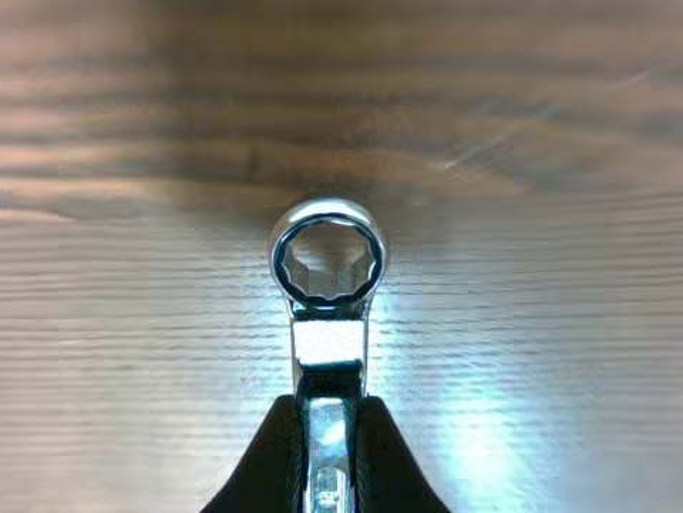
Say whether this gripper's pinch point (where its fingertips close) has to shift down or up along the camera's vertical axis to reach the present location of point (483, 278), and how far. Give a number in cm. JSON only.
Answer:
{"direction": "up", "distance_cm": 2.7}

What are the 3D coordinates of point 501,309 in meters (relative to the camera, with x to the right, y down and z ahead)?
(0.050, 0.017, 0.145)

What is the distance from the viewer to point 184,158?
0.133 m

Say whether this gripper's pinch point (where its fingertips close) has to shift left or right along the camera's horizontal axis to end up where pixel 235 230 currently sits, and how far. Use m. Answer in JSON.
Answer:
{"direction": "left", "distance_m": 0.030}

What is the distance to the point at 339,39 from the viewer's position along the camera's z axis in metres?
0.123

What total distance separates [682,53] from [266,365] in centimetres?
14.9

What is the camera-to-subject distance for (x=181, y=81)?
0.415 ft

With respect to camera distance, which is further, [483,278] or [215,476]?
[215,476]

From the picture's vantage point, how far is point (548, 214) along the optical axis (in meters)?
0.136

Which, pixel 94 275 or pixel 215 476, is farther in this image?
pixel 215 476

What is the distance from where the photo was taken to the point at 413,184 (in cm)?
13.4

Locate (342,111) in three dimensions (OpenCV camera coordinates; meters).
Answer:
(0.000, -0.040, 0.128)

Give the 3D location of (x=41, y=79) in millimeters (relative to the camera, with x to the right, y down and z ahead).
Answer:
(-84, -49, 126)

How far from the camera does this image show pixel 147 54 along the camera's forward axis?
124 mm

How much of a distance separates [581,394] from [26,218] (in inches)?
7.32

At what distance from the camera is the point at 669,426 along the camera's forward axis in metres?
0.158

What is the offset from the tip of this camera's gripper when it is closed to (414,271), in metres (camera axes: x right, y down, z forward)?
(0.025, -0.029, 0.047)

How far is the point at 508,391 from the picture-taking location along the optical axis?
0.154 meters

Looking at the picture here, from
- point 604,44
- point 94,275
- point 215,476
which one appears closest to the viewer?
point 604,44

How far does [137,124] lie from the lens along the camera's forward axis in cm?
13.0

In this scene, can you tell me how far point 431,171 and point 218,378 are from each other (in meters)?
0.096

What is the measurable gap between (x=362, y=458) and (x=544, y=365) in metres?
0.101

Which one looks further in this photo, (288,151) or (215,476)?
(215,476)

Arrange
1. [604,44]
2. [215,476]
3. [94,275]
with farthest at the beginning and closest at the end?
[215,476] > [94,275] > [604,44]

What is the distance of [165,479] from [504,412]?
0.404ft

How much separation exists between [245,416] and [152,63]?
114 millimetres

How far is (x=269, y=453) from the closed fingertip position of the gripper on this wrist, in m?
0.029
